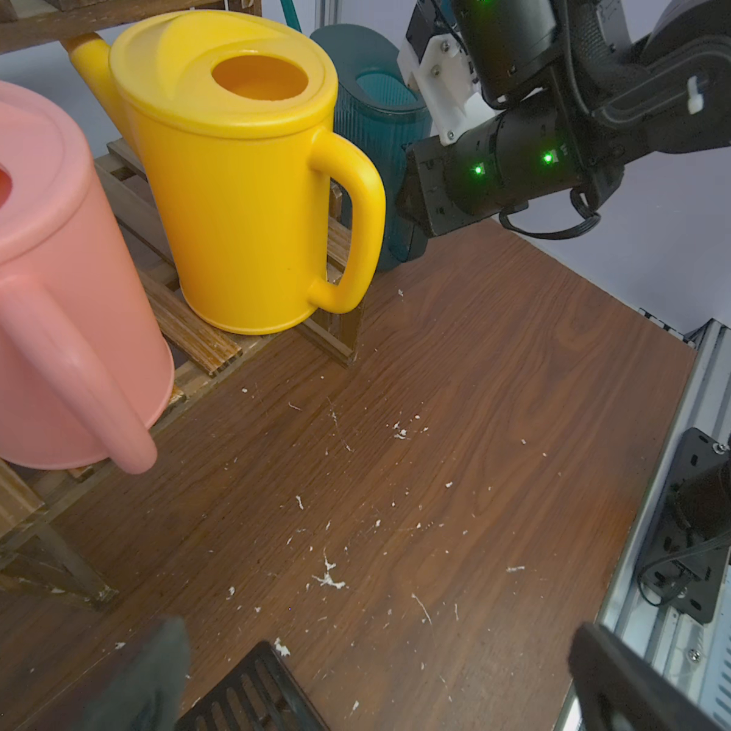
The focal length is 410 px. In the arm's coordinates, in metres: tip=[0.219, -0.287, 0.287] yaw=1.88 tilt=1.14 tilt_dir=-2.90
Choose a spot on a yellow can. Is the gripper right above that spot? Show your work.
Yellow can: pixel (213, 87)
Where the gripper would land: (322, 702)
Offset right in the picture: about -0.074 m
Offset up in the picture: about 0.186 m
Picture right, in the arm's axes = (cos(yaw), sin(yaw)) = (cos(1.88), sin(1.88)) = (-0.304, 0.953)
Picture up, in the arm's axes = (-sin(yaw), cos(yaw)) = (-0.953, -0.304)
Move = offset right * picture right + offset up * picture up = -0.074 * (-0.304, 0.953) + 0.186 * (-0.953, -0.304) = (-0.155, -0.127) m
Target = tip + move = (0.219, -0.287) + (-0.155, -0.127) = (0.064, -0.414) m
Length of the move = sqrt((-0.155)^2 + (-0.127)^2) = 0.200 m
Lined up (within 0.02 m)? 0.200 >= 0.02, so no
